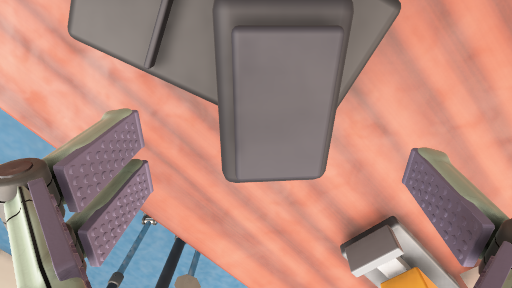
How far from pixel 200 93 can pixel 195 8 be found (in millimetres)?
63

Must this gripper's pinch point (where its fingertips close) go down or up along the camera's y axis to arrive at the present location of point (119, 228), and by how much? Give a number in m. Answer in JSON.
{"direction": "down", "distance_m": 0.028}

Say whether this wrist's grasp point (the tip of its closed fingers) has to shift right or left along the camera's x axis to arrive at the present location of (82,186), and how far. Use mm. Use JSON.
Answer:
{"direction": "left", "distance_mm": 65}

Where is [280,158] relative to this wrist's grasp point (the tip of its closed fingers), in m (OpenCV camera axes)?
(0.008, 0.003, 0.053)

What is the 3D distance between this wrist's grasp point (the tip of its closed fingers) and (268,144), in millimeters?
47

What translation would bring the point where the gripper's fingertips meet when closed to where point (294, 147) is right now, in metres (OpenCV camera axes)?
(0.017, -0.004, 0.049)

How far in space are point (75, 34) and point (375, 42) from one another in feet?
0.74

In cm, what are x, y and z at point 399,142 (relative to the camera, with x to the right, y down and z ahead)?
(14.9, -0.2, 29.3)

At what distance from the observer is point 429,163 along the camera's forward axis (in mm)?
112

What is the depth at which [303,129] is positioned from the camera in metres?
0.17

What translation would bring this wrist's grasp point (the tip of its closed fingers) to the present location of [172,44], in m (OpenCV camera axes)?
(-0.071, -0.082, 0.082)

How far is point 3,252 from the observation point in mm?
1588

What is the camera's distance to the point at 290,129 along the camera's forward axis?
174 millimetres

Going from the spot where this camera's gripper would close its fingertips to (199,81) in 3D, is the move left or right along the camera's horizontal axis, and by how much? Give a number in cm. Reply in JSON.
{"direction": "left", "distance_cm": 5.3}

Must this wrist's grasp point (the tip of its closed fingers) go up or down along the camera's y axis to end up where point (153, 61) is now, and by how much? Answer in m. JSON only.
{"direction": "up", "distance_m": 0.069}

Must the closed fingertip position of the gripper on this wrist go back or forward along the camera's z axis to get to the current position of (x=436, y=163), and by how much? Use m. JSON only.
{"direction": "back", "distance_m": 0.021}

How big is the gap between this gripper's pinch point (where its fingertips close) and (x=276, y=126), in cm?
4.4

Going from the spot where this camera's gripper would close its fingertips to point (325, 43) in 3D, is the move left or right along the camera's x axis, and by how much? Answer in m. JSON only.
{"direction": "right", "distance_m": 0.029}

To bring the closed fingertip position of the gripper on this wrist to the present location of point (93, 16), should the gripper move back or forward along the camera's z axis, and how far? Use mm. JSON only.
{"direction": "forward", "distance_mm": 76}
